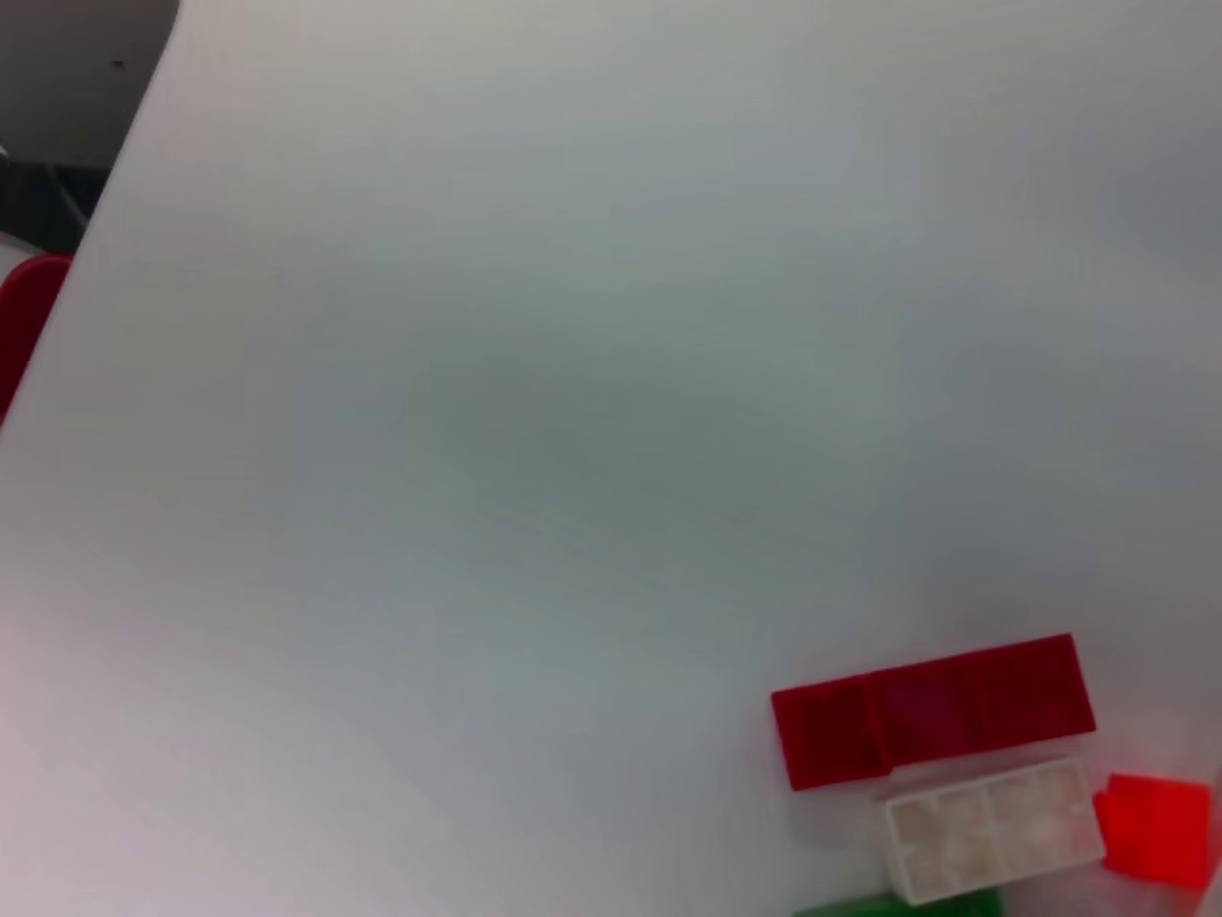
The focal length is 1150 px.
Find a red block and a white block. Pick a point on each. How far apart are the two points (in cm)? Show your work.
Red block: at (930, 709), depth: about 18.8 cm
White block: at (990, 831), depth: about 18.3 cm
Offset across the image: about 2.0 cm
Depth offset = 18.8 - 18.3 = 0.5 cm
Straight-line distance = sqrt(offset across the image^2 + depth offset^2) = sqrt(2.0^2 + 0.5^2) = 2.1 cm
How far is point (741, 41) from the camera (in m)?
0.217
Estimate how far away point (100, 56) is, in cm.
73.7
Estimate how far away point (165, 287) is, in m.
0.206
